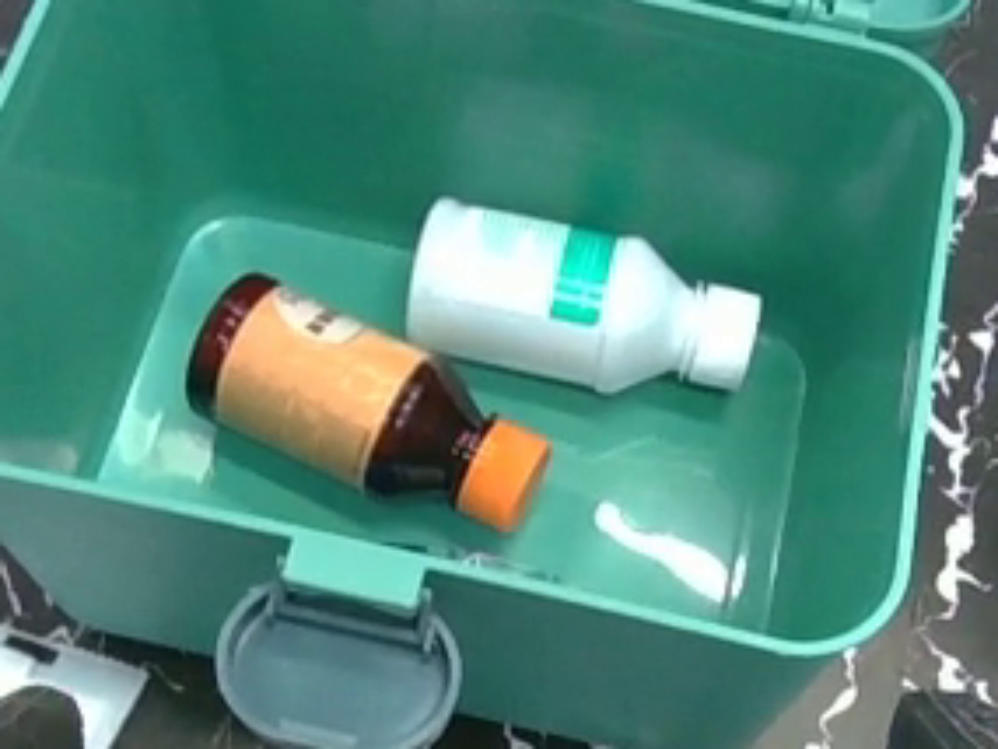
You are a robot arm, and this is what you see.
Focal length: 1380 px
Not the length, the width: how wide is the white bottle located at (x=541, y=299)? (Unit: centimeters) about 4.3 cm
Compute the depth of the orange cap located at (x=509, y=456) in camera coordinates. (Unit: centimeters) about 37.6 cm
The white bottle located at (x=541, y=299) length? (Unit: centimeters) about 9.8 cm
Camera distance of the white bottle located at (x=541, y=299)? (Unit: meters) about 0.388 m
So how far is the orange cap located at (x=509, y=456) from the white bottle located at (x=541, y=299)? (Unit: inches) about 1.9 in
